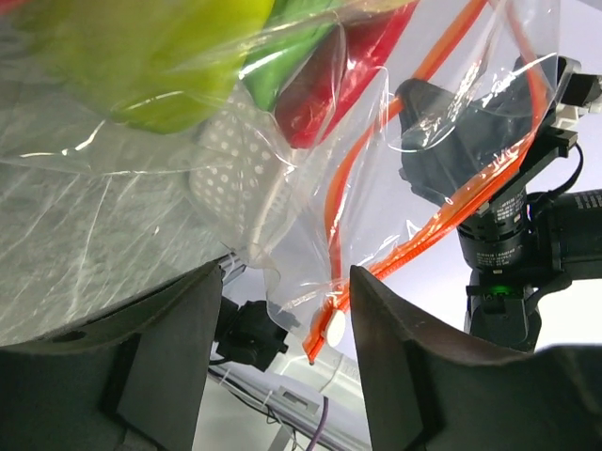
Q: Could you estimate how far the point at [246, 287] is from the camera? Round it.
A: 84 cm.
Q: Which object, the point at [139, 248] or the point at [68, 303], has more distance to the camera?
A: The point at [139, 248].
Q: Please determine how far apart the point at [31, 120] and the point at [446, 257] are. Round it.
A: 73 cm.
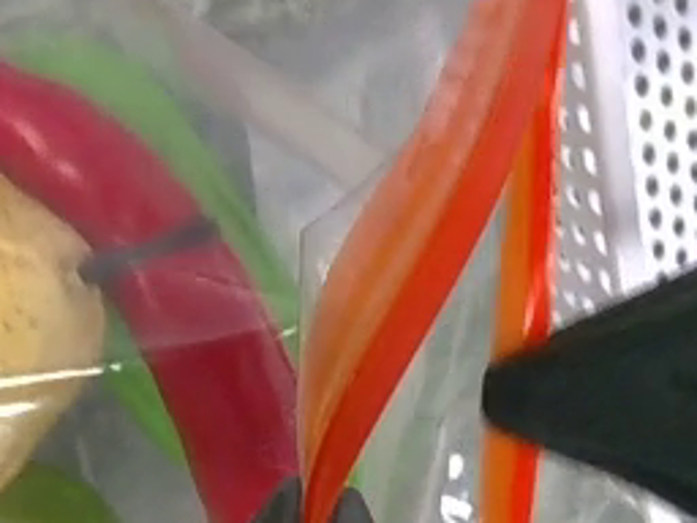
Q: Could you estimate how far the point at [665, 205] is from the camera? Round it.
A: 39 cm.
Q: Which object, the point at [273, 64] or the point at [592, 317], has more distance to the camera?
A: The point at [273, 64].
Q: Please determine how far apart the point at [690, 450] and the point at [466, 393] are. Round it.
A: 19 cm.
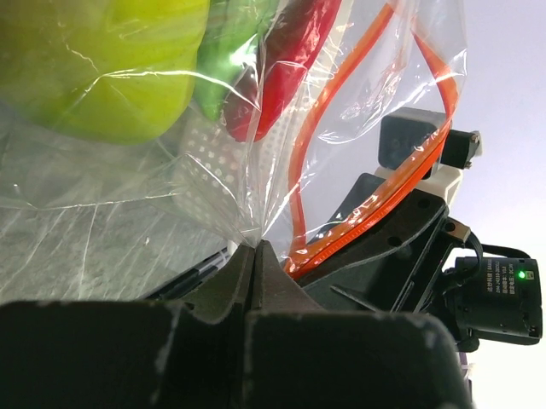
Q: Could you estimate how far the point at [480, 112] is from the camera? Round it.
A: 70 cm.
Q: Which object, the point at [91, 220] or the point at [506, 52], has more distance to the camera?
A: The point at [506, 52].
Q: Please determine how far apart the point at [487, 299] and the point at [44, 54] are. Round it.
A: 30 cm.
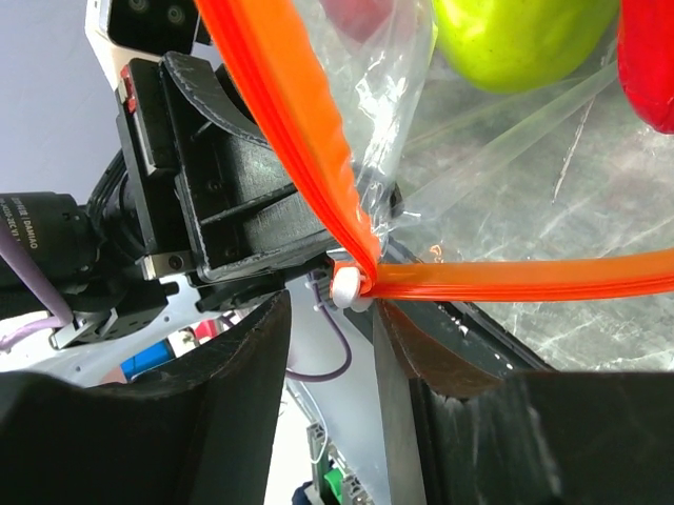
Q: Could you estimate how far the point at [495, 103] is from the camera? Round it.
A: 24 cm.
Q: Which object, the point at [211, 227] or the point at [81, 146], has more distance to the camera?
A: The point at [81, 146].
Q: Please determine how far apart the point at [81, 146] and the point at [211, 227] are. Round it.
A: 50 cm.
